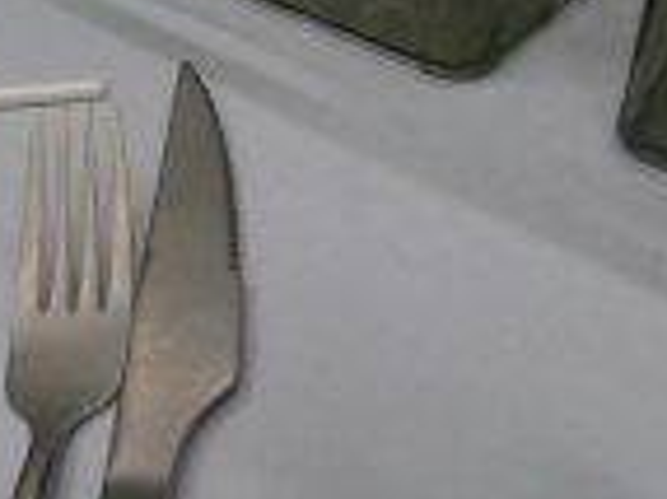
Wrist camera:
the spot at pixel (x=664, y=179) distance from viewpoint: 8 inches
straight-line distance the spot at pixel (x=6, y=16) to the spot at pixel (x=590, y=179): 6 inches
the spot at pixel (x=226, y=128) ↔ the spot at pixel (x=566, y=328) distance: 4 inches
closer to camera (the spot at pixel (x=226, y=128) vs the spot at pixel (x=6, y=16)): the spot at pixel (x=226, y=128)
